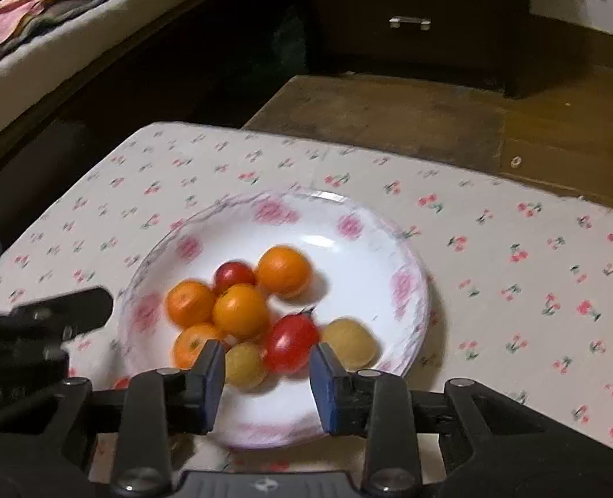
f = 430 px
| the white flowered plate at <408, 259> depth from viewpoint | 258 millimeters |
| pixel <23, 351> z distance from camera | 116 millimeters |
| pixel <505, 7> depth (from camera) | 770 millimeters |
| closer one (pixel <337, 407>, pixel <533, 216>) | pixel <337, 407> |
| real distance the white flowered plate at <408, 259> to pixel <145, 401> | 203 millimeters |
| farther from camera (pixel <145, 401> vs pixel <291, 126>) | pixel <291, 126> |
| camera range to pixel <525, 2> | 742 millimeters |
